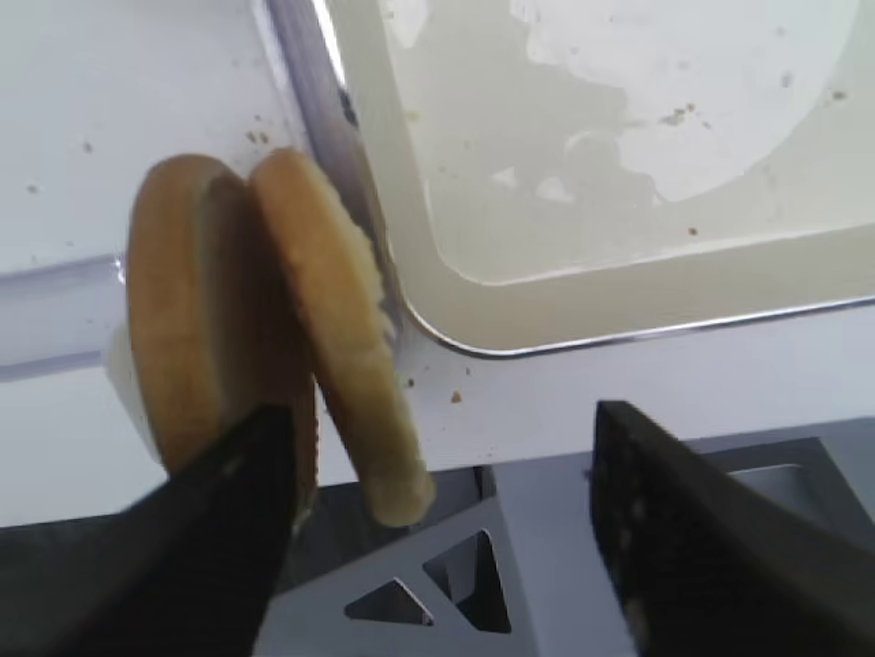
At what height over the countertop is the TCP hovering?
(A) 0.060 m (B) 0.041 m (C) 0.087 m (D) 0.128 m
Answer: (C) 0.087 m
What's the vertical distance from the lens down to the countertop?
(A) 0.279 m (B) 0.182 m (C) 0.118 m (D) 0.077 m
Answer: (B) 0.182 m
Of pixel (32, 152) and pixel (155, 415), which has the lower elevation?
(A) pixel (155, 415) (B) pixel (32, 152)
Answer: (B) pixel (32, 152)
